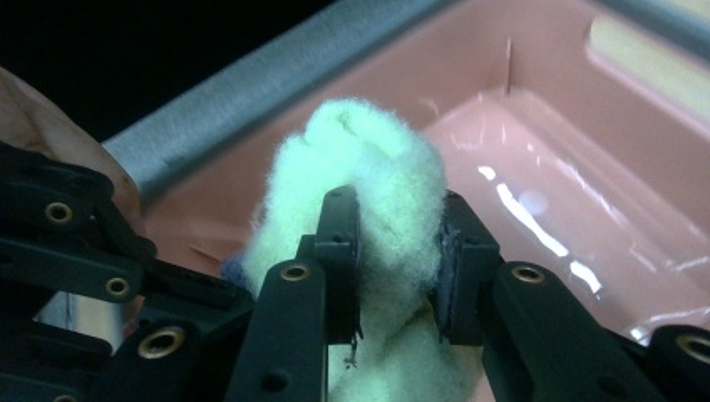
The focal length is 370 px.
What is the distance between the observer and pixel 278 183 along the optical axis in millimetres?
96

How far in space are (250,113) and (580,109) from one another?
18.9cm

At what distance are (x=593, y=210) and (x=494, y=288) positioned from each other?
169 millimetres

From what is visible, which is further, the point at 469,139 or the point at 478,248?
the point at 469,139

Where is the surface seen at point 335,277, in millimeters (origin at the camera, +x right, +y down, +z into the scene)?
(-4, 15, 74)

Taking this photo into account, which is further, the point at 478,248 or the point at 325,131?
the point at 325,131

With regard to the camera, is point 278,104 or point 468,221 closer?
point 468,221

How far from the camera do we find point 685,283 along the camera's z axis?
17.4cm

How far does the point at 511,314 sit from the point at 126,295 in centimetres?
9.1

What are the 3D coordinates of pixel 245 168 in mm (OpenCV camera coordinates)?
(-64, -19, 213)

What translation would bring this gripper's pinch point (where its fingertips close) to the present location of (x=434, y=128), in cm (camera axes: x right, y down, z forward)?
(4.7, -5.7, 14.3)

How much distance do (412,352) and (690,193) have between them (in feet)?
0.578

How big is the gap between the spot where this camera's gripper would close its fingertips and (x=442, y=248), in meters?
0.029

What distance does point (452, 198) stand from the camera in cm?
9.8

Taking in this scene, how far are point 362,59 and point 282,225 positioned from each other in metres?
0.134

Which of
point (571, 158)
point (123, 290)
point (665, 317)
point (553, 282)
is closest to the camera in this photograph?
point (553, 282)

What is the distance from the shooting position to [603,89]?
0.188 meters

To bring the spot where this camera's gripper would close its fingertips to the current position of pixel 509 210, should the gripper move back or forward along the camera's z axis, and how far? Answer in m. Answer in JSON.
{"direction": "forward", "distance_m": 0.103}

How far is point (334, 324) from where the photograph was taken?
77 millimetres

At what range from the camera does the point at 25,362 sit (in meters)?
0.105

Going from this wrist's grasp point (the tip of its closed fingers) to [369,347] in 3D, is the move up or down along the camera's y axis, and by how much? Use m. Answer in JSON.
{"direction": "down", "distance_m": 0.028}

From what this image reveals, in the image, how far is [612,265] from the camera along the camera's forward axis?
18.7cm

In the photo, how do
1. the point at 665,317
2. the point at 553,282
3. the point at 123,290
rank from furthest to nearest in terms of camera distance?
the point at 665,317 > the point at 123,290 > the point at 553,282

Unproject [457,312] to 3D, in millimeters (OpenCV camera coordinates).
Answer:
(23, 24, 79)

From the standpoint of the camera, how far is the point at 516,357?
0.060 m

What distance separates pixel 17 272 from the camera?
8.3 cm

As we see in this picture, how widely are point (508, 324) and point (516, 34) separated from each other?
20.3cm
